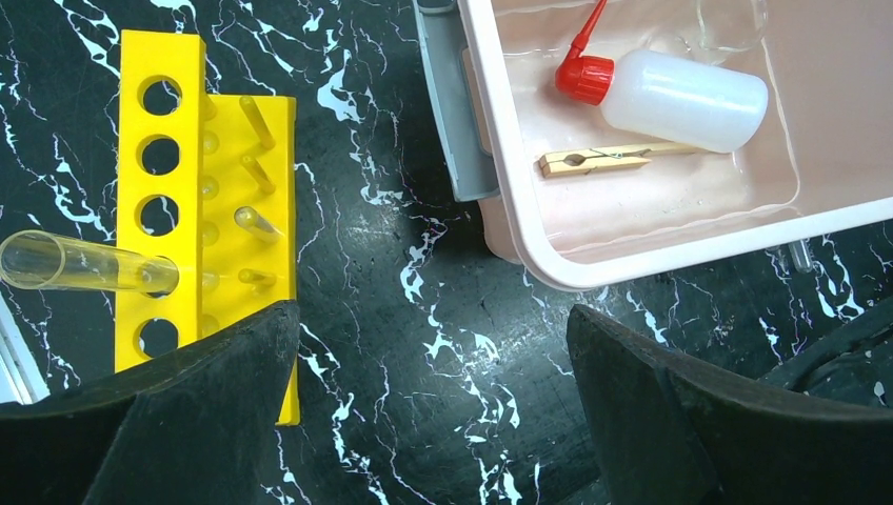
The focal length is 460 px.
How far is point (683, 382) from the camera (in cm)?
8.1
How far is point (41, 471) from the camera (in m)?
0.054
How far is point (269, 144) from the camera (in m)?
0.313
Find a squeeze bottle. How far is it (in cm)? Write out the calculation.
Position in the image: (674, 99)
Endpoints: (572, 44), (752, 136)
Size in the image = sqrt((752 - 572)^2 + (136 - 44)^2) = 202 px
Physical size ≈ 14.8 cm
Depth = focal length * physical size / size in the image = 460 * 14.8 / 202 = 33.7 cm
